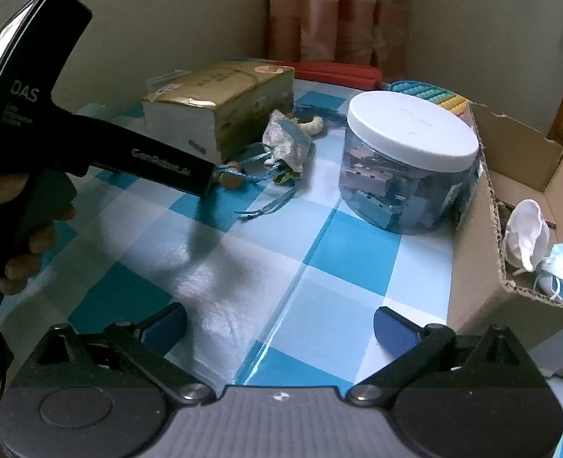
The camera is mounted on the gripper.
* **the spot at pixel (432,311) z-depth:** 15.1 centimeters
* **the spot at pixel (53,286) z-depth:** 15.4 centimeters
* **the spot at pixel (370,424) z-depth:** 4.8 centimeters
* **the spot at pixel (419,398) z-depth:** 5.2 centimeters
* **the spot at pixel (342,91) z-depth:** 38.2 centimeters
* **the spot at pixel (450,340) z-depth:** 8.3 centimeters
